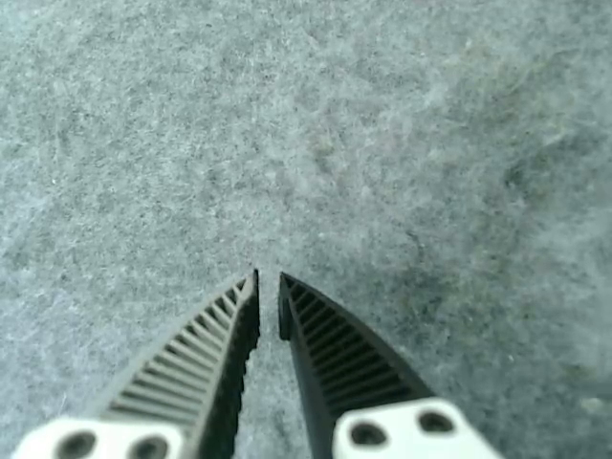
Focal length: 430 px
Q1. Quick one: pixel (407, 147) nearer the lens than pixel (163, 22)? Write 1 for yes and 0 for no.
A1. 1

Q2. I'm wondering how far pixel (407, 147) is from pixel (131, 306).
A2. 11.0 centimeters

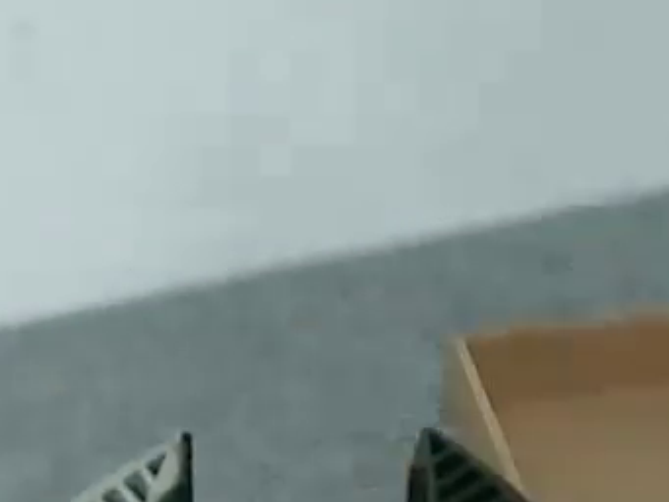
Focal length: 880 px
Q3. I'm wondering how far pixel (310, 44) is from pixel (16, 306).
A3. 24.5 centimeters

